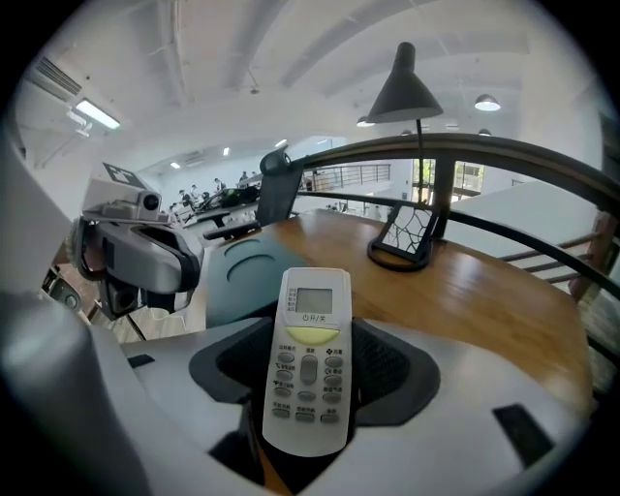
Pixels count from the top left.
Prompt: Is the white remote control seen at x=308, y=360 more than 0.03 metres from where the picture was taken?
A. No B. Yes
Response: B. Yes

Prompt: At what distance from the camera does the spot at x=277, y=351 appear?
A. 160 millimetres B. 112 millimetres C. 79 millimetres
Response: C. 79 millimetres

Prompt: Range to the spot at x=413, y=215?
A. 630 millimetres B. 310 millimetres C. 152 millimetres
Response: B. 310 millimetres

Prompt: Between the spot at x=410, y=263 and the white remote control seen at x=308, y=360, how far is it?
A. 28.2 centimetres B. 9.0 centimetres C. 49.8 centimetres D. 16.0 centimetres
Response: A. 28.2 centimetres

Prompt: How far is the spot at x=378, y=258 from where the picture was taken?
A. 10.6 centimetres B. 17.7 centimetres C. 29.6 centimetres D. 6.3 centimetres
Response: C. 29.6 centimetres

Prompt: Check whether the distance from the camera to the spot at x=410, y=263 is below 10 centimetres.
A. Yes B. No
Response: B. No

